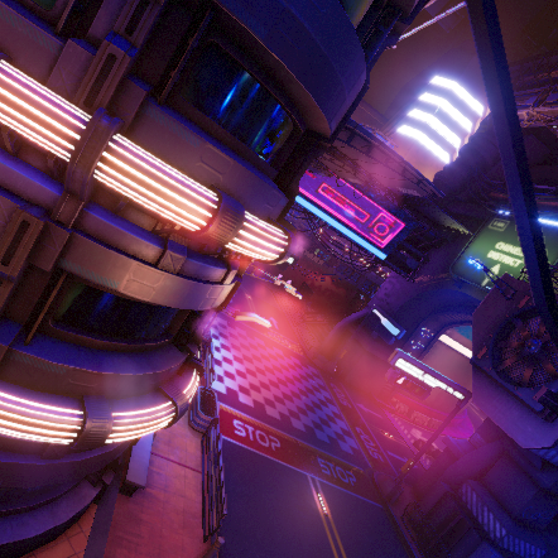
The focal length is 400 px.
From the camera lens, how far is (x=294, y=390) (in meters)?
28.2

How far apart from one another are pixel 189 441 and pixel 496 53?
57.6 feet

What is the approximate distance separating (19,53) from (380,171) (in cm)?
1097

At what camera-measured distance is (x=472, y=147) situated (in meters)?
35.1

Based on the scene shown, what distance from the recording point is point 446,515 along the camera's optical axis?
20104 millimetres

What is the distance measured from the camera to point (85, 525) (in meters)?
10.5

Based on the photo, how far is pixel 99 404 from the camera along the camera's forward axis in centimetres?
762

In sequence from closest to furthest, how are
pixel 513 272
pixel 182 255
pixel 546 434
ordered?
pixel 182 255 < pixel 546 434 < pixel 513 272

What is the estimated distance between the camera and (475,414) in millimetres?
63183

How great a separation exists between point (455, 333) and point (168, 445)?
30.8 metres

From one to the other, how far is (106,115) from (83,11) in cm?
183

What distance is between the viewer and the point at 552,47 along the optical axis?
77.5 m

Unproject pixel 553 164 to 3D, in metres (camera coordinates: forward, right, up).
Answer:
(36.53, 23.90, 9.97)

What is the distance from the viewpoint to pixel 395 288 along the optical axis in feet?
125

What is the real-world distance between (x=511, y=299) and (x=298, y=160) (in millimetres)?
15721

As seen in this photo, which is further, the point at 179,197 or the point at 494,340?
the point at 494,340

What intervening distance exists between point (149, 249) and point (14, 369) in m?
3.12

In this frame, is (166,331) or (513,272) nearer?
(166,331)

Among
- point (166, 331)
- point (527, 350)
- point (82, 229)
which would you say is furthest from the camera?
point (527, 350)

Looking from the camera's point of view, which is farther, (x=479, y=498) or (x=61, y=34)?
(x=479, y=498)

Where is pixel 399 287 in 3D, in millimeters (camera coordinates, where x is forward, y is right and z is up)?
(37676, 10977, -767)

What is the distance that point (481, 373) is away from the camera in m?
19.9

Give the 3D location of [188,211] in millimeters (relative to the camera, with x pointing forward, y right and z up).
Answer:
(6278, -1428, 1058)
